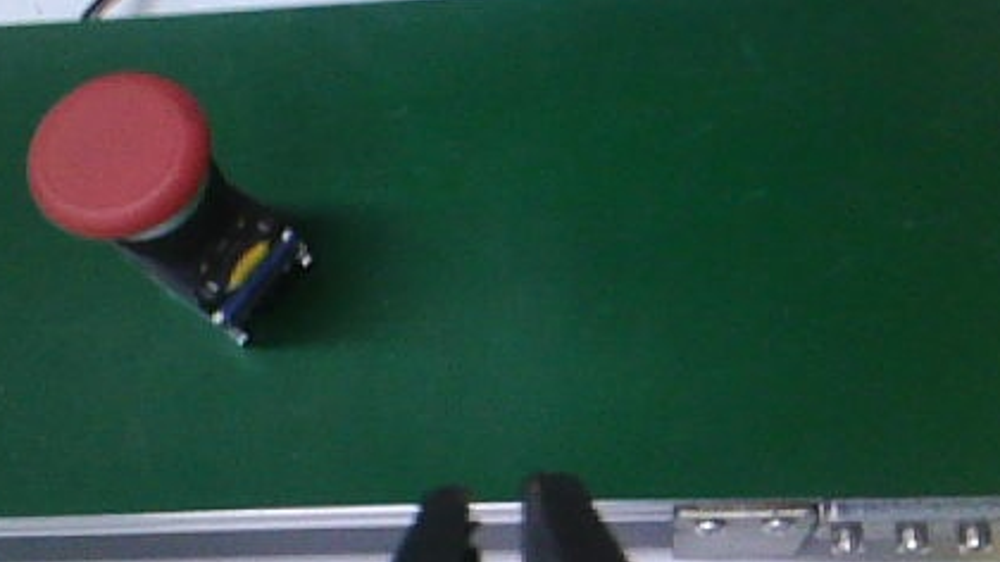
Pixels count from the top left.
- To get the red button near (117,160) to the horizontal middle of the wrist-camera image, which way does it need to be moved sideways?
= right
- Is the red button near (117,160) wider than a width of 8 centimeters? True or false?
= False.
